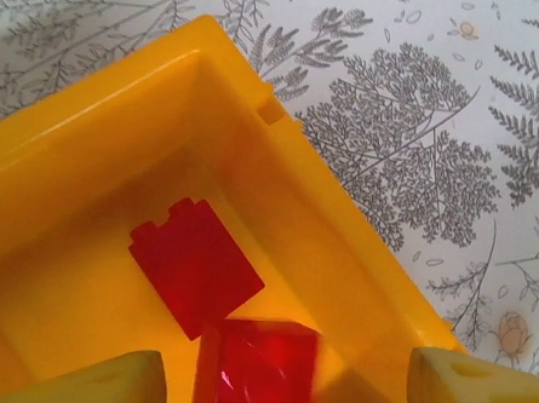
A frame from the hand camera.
Question: TCP to the orange-yellow bin seen at x=68, y=149, side/vertical/depth components?
Answer: left by 6.0 cm / up by 2.7 cm / forward by 5.4 cm

